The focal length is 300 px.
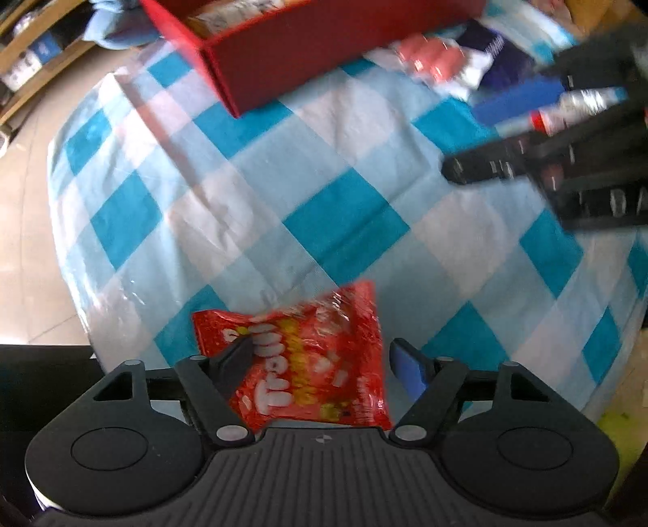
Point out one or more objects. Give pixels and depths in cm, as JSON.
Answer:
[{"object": "red Trolli candy bag", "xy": [312, 361], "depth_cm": 13.9}]

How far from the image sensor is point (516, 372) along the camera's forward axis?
0.262 feet

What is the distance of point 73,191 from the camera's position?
0.182m

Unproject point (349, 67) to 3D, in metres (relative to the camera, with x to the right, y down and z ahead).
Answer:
(0.020, -0.156, 0.191)

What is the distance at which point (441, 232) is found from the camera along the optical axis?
17.3 cm

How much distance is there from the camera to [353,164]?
0.178m

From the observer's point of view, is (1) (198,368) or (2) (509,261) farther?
(2) (509,261)

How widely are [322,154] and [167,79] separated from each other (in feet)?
0.531

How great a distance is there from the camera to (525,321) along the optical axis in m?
0.167

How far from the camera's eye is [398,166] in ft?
0.584

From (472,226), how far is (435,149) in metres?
0.056

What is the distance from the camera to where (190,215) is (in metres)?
0.173

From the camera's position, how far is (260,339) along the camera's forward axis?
0.478 ft

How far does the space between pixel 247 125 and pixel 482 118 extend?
14.8cm

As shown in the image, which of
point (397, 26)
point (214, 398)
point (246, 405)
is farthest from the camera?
point (397, 26)

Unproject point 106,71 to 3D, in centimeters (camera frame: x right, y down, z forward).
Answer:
(-24.2, -22.5, 21.3)

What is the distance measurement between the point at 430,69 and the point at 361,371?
0.212 metres
